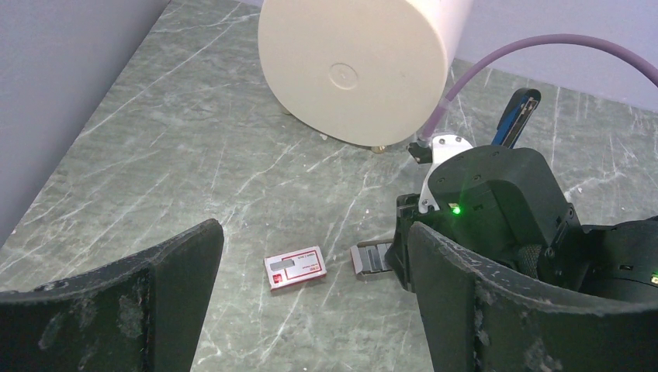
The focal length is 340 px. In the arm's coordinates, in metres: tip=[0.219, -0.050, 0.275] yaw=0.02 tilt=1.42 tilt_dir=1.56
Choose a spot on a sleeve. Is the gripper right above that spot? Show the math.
Sleeve: at (295, 267)
Going straight down, the gripper lands at: (276, 321)
Gap right in the image ≈ 0.017 m
Gap up in the image ≈ 0.058 m
Image right, in the arm's axes = (cos(yaw), sin(yaw)) = (cos(0.02), sin(0.02)) = (1.000, 0.020)
Image up, in the arm's axes = (-sin(yaw), cos(yaw)) = (-0.020, 1.000)
Move = gap right · image right + gap up · image up = 0.017 · (1.000, 0.020) + 0.058 · (-0.020, 1.000) = (0.016, 0.058) m
Goal = tip + move = (0.219, -0.050) + (0.016, 0.058) = (0.235, 0.008) m
Length of the move = √(0.016² + 0.058²) = 0.060 m
Lined up (within 0.02 m)? 0.060 ≥ 0.02, so no
